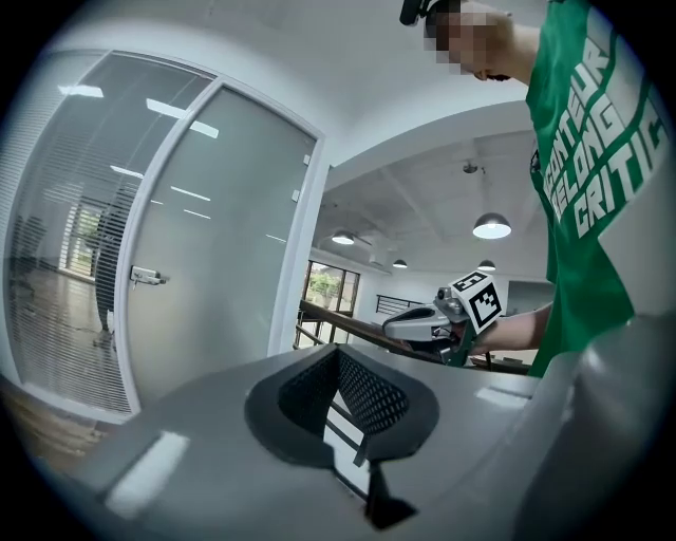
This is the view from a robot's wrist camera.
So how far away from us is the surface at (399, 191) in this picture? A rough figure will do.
303 cm.

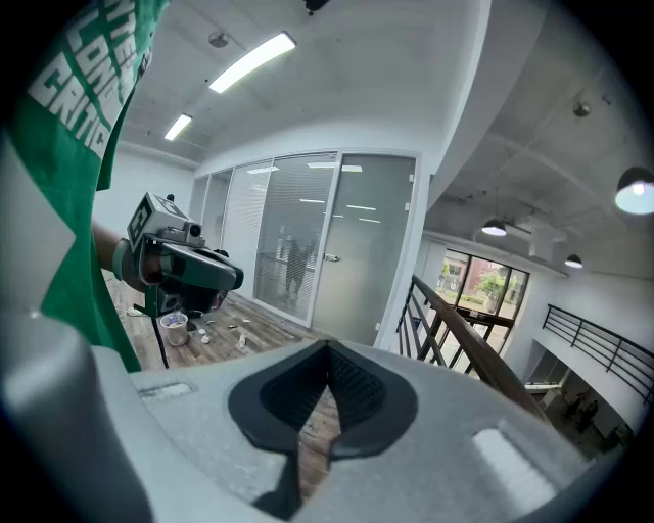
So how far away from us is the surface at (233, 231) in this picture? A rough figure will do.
256 cm.

